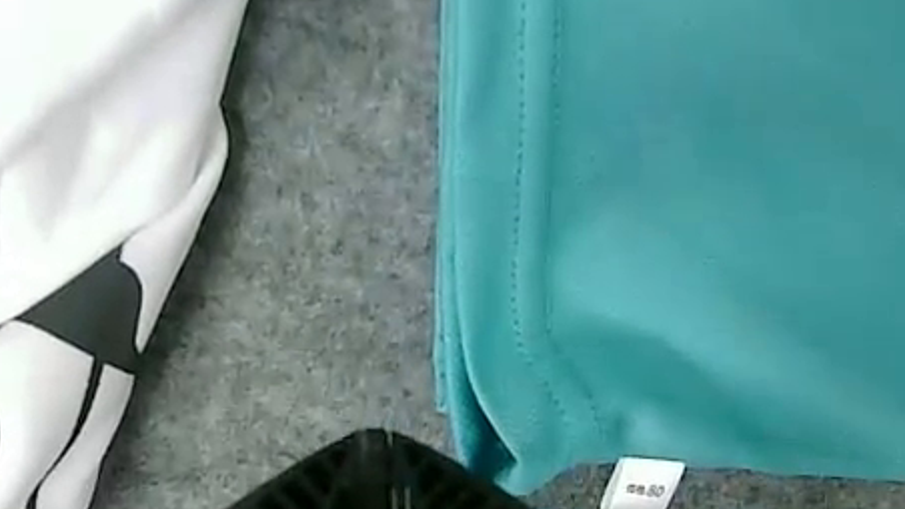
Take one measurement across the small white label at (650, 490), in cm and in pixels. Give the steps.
Physical size ≈ 1.6 cm
Endpoints: (604, 487), (676, 492)
Apparent size = √((676 - 604)² + (492 - 487)²) = 72 px
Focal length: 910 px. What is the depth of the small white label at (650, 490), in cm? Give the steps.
Distance = focal length × physical size / apparent size = 910 × 1.6 / 72 = 20.2 cm
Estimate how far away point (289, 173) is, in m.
0.177
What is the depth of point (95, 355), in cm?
16.1
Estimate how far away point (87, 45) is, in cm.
13.6
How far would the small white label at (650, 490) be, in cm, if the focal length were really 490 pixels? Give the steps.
Distance = focal length × physical size / apparent size = 490 × 1.6 / 72 = 10.9 cm
